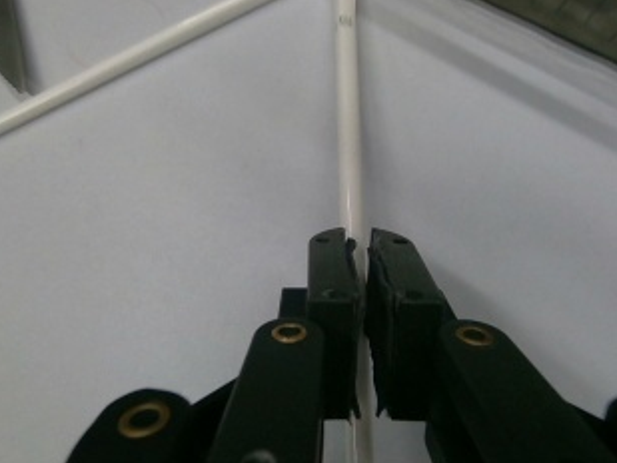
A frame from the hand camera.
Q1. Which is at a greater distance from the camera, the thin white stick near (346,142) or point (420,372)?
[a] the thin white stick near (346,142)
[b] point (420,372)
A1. [a]

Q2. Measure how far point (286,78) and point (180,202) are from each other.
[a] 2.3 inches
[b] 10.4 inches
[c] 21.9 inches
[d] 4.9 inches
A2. [a]

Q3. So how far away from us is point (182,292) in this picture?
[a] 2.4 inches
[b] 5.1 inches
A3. [b]

